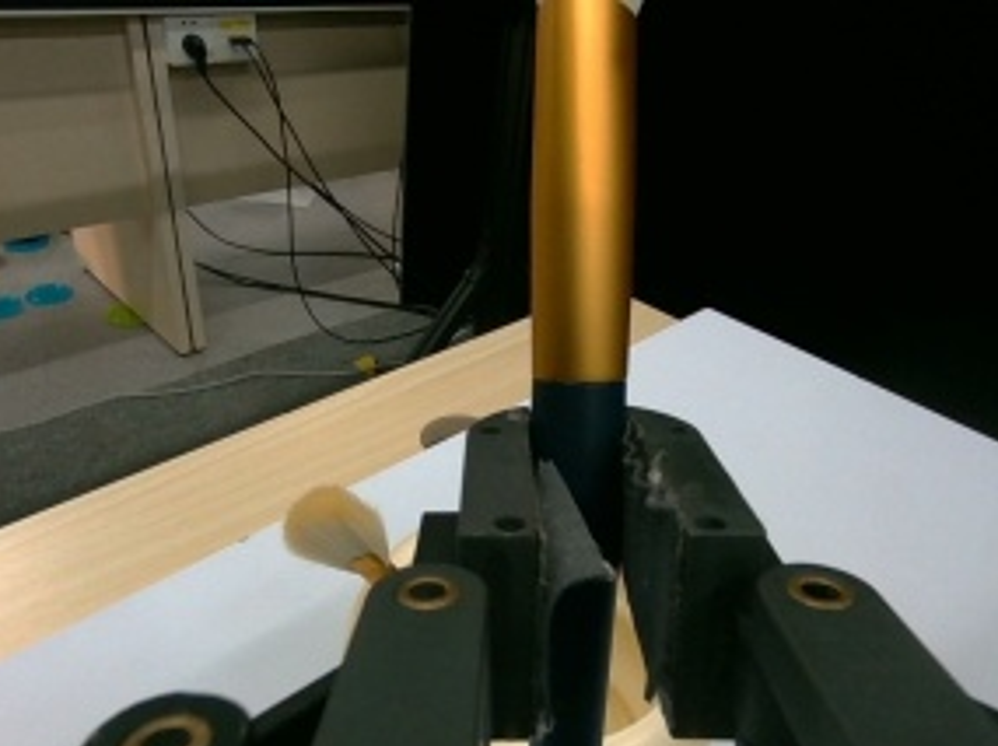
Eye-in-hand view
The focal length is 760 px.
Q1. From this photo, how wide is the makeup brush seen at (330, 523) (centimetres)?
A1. approx. 2.5 cm

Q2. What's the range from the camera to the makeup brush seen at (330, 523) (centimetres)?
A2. approx. 18.0 cm

